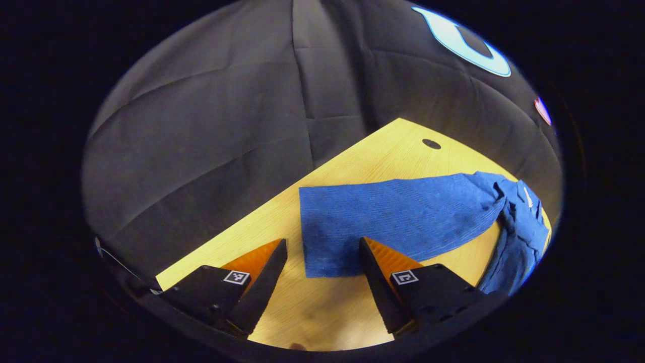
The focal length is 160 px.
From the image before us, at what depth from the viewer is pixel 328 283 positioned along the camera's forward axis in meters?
0.131

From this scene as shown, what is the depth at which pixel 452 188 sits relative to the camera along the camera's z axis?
0.221 meters

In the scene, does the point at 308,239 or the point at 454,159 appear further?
the point at 454,159

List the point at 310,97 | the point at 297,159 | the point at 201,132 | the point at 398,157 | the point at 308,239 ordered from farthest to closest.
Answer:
1. the point at 297,159
2. the point at 310,97
3. the point at 201,132
4. the point at 398,157
5. the point at 308,239

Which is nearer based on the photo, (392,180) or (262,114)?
(392,180)

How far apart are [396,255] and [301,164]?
1.990 feet

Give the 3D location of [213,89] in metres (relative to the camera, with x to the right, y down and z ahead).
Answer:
(-0.317, -0.315, 0.312)

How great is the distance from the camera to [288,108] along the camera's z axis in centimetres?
49.7

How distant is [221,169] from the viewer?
0.471 metres

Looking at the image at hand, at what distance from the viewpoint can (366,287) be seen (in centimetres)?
12.5

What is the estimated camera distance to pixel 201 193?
457mm

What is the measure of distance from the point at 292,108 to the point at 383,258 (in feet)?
1.858

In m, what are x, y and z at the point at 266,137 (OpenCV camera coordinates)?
(-0.191, -0.184, 0.514)

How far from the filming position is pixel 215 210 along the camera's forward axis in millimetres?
526

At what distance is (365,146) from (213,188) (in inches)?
20.23

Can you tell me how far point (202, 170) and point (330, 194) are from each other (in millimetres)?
459

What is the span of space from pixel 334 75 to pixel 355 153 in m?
0.386

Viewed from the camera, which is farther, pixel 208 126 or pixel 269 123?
pixel 269 123

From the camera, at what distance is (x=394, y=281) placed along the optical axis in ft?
0.227

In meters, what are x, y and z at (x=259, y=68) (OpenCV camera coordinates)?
(-0.196, -0.412, 0.350)

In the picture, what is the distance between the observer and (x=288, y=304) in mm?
111

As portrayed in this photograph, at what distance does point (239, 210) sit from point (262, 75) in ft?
1.910

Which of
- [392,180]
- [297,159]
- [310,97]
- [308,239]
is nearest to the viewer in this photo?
[308,239]
